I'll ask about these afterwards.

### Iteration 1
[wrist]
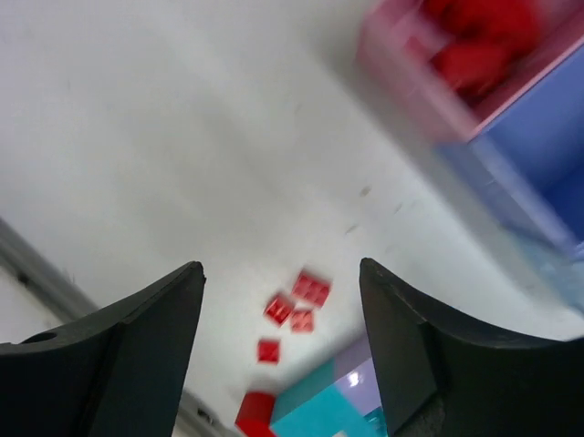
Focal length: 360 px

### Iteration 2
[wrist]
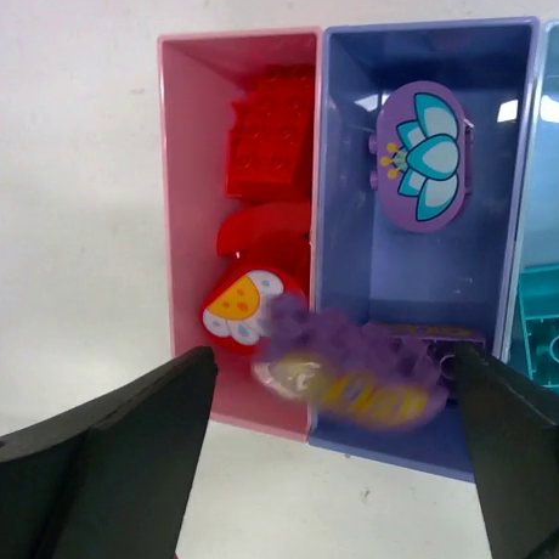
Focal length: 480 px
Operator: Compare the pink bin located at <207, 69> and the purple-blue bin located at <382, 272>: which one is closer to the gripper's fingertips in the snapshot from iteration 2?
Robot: purple-blue bin
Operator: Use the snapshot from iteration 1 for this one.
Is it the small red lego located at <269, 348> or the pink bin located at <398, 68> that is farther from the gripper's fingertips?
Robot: small red lego
